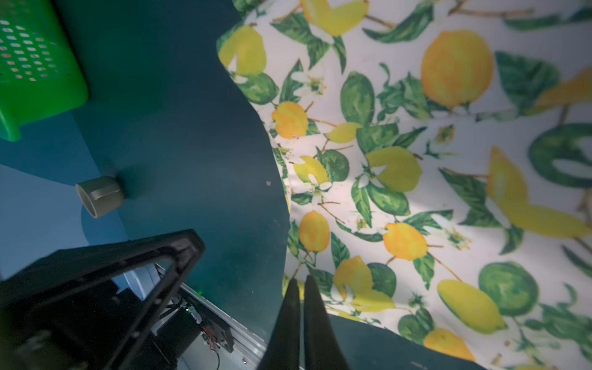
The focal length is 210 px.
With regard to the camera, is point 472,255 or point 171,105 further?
point 171,105

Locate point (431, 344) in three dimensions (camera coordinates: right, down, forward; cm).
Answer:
(7.5, 9.1, 11.6)

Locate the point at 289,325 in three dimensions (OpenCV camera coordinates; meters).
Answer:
(-0.003, 0.047, 0.067)

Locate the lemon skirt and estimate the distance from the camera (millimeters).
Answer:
(416, 160), 95 millimeters

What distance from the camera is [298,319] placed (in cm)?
7.0

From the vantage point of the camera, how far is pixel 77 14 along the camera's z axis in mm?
262

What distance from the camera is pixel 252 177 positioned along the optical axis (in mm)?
195

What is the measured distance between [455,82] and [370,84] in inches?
1.24

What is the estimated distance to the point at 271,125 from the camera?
4.97 inches

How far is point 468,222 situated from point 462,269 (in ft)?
0.08

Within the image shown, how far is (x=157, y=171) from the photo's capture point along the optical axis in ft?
0.98

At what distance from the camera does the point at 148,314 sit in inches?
4.13

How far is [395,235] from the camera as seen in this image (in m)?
0.12

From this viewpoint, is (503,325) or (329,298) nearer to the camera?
(503,325)

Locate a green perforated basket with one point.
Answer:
(34, 64)

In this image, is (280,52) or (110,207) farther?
(110,207)

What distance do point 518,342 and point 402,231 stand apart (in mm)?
61

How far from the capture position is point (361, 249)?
0.13 meters

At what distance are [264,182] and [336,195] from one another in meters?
0.08
